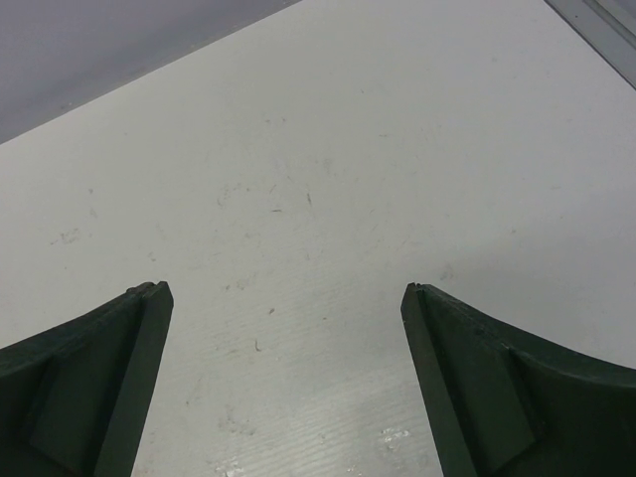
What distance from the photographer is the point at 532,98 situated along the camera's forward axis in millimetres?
355

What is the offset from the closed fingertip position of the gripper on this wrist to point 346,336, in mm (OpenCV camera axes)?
(31, 51, 155)

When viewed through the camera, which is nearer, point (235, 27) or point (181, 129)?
point (181, 129)

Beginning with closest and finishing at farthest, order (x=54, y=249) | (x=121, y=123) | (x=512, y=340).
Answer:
(x=512, y=340)
(x=54, y=249)
(x=121, y=123)

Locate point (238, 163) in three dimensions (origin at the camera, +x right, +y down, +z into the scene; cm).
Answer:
(-7.6, -7.2, 41.3)

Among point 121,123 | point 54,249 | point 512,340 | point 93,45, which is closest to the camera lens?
point 512,340

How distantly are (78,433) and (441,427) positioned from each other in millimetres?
89

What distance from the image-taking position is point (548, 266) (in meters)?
0.289

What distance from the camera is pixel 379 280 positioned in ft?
1.041

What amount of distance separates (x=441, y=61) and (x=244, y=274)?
26.4cm

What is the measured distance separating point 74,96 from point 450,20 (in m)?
0.489

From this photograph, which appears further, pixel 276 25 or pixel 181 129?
pixel 276 25

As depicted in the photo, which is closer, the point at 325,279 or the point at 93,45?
the point at 325,279

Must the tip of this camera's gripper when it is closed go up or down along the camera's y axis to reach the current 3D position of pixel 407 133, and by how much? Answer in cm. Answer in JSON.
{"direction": "up", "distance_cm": 10.7}

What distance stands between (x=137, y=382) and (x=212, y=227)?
0.276m

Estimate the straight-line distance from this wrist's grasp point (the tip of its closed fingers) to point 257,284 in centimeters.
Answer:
19.9

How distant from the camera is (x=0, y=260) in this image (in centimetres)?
44.6

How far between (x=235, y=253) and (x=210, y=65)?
0.264m

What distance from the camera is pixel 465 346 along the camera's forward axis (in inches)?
3.97

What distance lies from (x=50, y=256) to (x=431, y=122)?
0.394m

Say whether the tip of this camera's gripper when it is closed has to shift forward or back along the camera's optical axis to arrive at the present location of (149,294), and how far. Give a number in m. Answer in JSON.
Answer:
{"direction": "back", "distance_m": 0.021}

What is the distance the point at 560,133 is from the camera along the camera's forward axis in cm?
33.3

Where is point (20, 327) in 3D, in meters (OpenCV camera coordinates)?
(-0.284, 0.085, 0.393)

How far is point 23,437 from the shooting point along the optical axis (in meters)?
0.067

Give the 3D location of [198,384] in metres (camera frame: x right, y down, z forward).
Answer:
(-0.090, 0.109, 0.318)

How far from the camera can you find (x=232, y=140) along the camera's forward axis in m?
0.431

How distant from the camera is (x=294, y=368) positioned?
304mm
